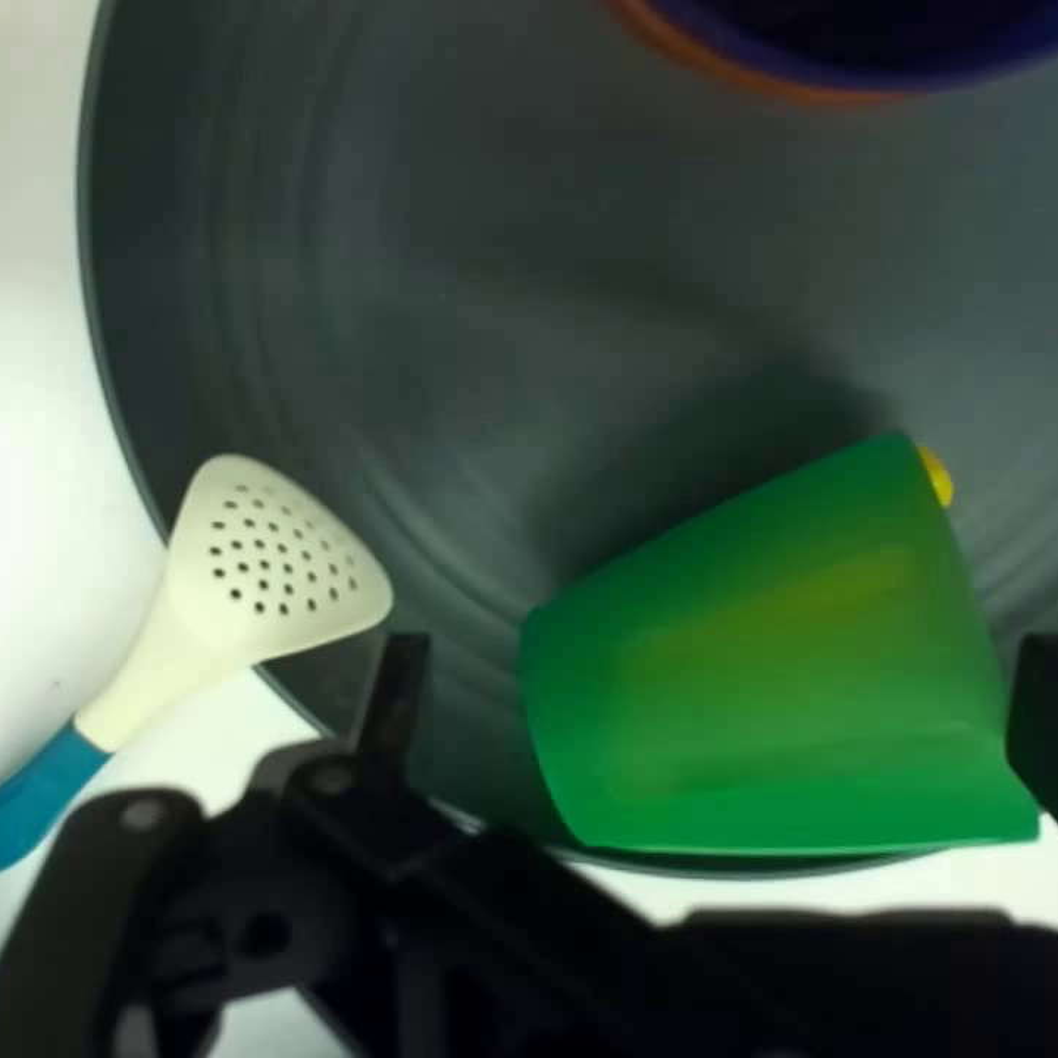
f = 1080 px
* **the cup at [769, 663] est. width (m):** 0.08
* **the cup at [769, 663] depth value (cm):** 19
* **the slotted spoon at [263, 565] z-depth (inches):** 7
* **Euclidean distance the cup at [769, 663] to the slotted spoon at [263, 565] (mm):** 90
